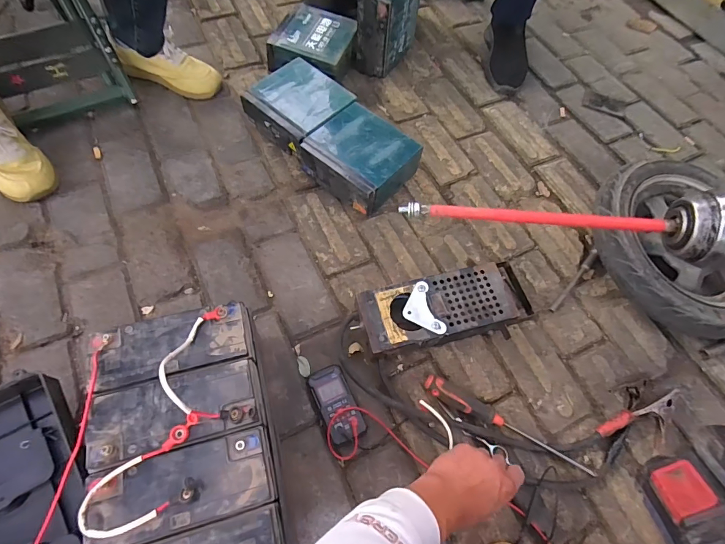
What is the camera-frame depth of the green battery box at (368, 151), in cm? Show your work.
Edges: (324, 123), (395, 194)
Physical size parallel to the image plane ≈ 20.2 cm
Size in pixels = √((395 - 324)² + (194 - 123)²) = 100 px
Focal length ≈ 390 px
Distance from the camera = focal length · physical size / size in pixels = 390 · 20.2 / 100 = 78.8 cm
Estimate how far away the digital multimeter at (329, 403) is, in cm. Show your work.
Edges: (320, 370), (352, 441)
Physical size parallel to the image plane ≈ 11.9 cm
Size in pixels = √((352 - 320)² + (441 - 370)²) = 78 px
Distance from the camera = focal length · physical size / size in pixels = 390 · 11.9 / 78 = 59.5 cm
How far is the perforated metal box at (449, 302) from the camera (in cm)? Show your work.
Edges: (365, 331), (526, 295)
Physical size parallel to the image plane ≈ 27.9 cm
Size in pixels = √((526 - 365)² + (331 - 295)²) = 165 px
Distance from the camera = focal length · physical size / size in pixels = 390 · 27.9 / 165 = 65.9 cm
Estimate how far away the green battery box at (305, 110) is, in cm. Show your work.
Edges: (324, 73), (263, 135)
Physical size parallel to the image plane ≈ 18.5 cm
Size in pixels = √((324 - 263)² + (135 - 73)²) = 87 px
Distance from the camera = focal length · physical size / size in pixels = 390 · 18.5 / 87 = 82.9 cm
